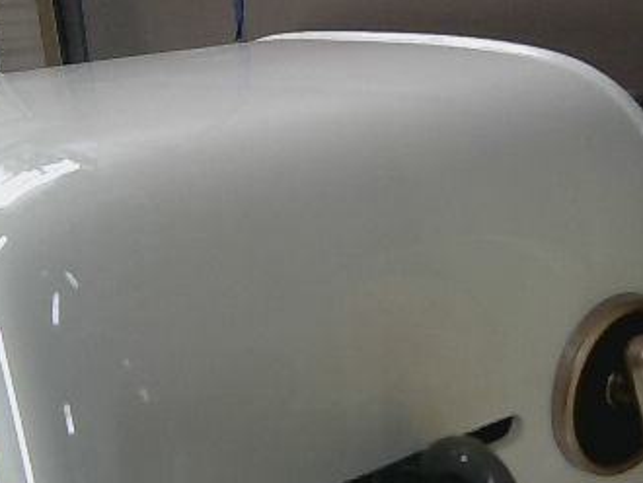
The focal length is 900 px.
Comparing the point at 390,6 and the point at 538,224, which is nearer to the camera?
the point at 538,224

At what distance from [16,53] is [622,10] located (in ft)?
1.923

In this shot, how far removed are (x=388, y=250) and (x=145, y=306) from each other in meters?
0.046

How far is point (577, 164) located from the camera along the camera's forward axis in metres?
0.190

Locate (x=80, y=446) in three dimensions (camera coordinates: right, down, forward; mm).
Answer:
(-38, 32, 145)

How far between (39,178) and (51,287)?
2.0 cm

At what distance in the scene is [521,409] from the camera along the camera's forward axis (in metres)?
0.180

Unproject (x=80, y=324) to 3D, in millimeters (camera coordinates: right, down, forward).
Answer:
(-38, 13, 146)

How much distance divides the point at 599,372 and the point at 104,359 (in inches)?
3.95

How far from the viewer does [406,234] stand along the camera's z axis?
169 mm

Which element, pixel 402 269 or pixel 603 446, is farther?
pixel 603 446

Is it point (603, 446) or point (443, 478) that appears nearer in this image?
point (443, 478)

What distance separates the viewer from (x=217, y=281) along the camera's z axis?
0.153 m

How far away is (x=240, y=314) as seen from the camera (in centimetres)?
15.4

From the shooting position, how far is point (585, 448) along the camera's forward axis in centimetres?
18.7

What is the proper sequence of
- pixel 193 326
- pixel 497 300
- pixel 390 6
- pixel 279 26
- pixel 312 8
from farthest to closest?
pixel 279 26 > pixel 312 8 > pixel 390 6 > pixel 497 300 > pixel 193 326

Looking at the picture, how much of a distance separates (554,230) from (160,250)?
0.081m

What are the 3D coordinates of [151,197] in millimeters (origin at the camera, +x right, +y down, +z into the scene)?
(-29, -8, 155)

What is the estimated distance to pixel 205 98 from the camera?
198 mm

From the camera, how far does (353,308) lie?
163 mm

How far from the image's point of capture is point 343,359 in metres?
0.162

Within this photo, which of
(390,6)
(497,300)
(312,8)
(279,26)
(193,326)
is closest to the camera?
(193,326)

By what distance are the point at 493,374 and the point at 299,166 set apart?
0.056m
